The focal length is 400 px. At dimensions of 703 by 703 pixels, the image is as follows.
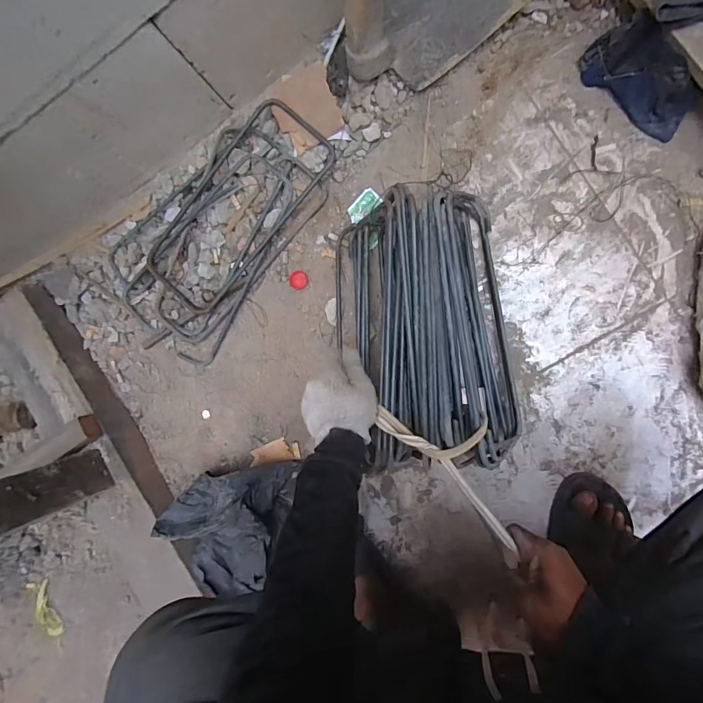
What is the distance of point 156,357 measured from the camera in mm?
749

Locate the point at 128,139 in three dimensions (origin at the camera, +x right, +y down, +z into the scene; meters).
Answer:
(-0.343, -0.331, 0.652)

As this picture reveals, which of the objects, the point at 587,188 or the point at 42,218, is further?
the point at 42,218

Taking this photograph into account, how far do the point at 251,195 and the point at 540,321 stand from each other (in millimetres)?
519

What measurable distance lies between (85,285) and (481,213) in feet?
2.267

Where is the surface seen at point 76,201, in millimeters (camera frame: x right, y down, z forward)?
(-465, -257, 724)

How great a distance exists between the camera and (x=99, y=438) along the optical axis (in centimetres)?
70.6

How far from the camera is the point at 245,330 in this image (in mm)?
709

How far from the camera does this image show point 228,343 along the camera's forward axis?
2.349 ft

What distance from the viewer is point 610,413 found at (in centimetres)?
56.9

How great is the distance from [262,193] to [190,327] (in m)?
0.263

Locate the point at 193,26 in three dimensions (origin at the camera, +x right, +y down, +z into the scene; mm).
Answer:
(-204, -427, 540)

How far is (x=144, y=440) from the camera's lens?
755mm

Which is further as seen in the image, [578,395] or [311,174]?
[311,174]

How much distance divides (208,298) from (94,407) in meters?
0.270

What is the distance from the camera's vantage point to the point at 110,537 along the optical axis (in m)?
0.740

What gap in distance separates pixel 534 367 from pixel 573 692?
0.383 m

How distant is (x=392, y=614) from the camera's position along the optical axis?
628 mm

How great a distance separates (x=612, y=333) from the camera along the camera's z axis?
566mm

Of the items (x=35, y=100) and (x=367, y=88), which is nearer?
(x=35, y=100)

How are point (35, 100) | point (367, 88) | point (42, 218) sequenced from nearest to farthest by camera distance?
point (35, 100) < point (367, 88) < point (42, 218)

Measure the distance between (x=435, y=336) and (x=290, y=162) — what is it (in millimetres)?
385

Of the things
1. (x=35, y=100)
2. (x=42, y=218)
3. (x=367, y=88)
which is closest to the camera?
(x=35, y=100)
